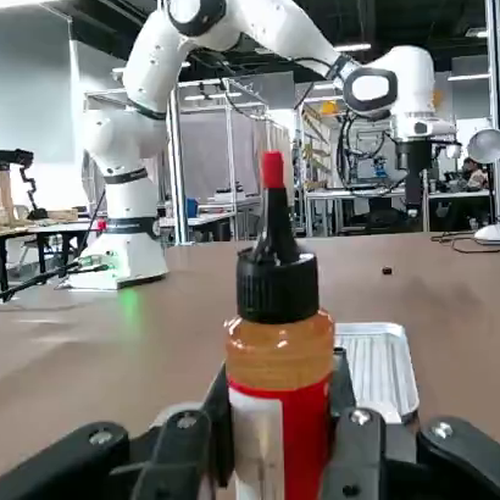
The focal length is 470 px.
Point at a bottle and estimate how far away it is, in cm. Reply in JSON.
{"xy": [279, 335], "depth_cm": 11.5}
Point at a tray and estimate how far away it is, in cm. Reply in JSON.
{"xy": [377, 346], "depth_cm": 59.5}
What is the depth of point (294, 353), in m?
0.114
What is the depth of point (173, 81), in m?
1.062
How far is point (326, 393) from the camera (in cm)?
12.0
